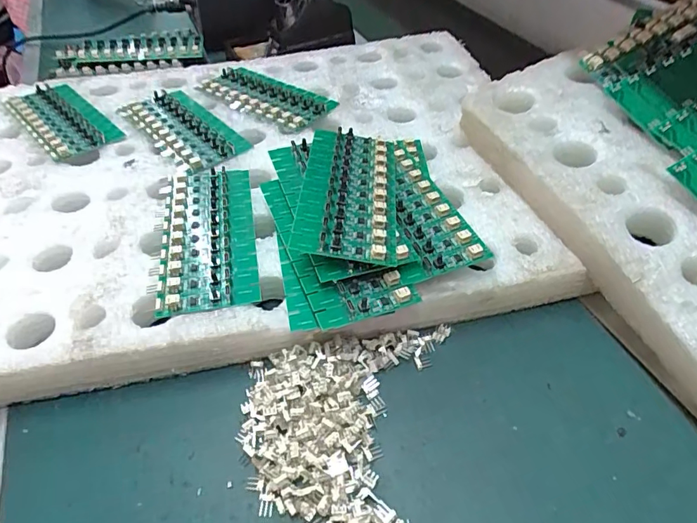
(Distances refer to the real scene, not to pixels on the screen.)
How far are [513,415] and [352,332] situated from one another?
10.6cm

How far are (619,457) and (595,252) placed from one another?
0.115 meters

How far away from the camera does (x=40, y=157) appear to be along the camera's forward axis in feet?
1.311

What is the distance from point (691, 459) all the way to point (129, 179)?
419 mm

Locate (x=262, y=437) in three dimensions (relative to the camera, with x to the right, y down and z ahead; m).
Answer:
(-0.048, 0.098, 0.262)

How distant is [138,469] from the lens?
253 mm

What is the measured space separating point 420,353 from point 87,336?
19.9 cm

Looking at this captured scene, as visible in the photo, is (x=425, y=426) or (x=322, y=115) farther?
(x=322, y=115)

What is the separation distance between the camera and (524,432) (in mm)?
266

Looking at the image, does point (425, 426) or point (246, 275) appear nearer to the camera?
point (425, 426)

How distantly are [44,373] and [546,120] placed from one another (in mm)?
367

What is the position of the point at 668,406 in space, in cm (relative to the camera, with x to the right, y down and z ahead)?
(18.8, 8.5, 27.7)

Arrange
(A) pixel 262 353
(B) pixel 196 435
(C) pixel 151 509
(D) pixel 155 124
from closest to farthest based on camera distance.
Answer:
(C) pixel 151 509
(B) pixel 196 435
(A) pixel 262 353
(D) pixel 155 124

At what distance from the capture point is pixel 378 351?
0.296 m

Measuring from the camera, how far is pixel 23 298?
294 mm

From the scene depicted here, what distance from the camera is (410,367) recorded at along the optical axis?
29.4cm

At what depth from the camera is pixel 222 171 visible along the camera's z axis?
1.252 feet

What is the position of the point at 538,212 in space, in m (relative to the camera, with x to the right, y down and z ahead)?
(0.134, -0.034, 0.332)

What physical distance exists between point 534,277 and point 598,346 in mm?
61

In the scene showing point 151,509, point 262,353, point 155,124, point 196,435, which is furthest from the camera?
point 155,124

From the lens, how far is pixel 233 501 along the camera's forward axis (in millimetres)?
243

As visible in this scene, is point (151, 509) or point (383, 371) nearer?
point (151, 509)

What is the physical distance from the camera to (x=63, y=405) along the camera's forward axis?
28.3 centimetres
